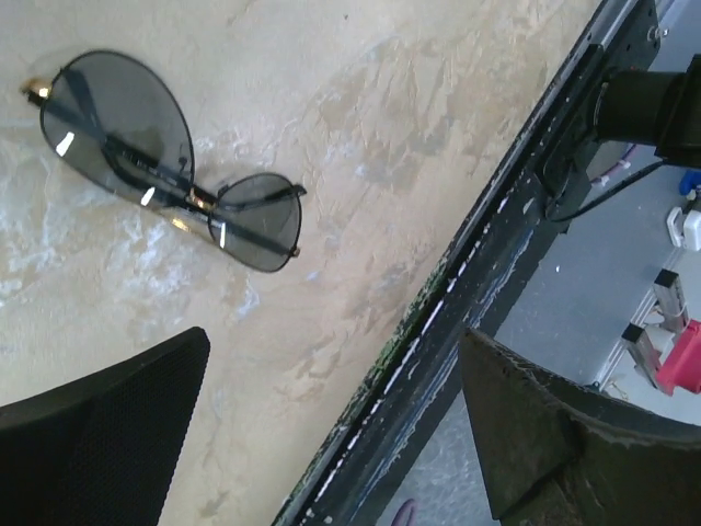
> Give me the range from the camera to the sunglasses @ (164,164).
20.5 cm.
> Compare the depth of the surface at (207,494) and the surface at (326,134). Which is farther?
The surface at (207,494).
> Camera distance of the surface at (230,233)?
23.9 cm.
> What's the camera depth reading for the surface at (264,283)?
26.5 cm.
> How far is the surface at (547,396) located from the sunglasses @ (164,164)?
19.3 cm.
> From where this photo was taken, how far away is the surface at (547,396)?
8.7 cm.
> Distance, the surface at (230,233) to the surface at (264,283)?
4.1 cm.
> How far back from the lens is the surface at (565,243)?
48.3 cm.
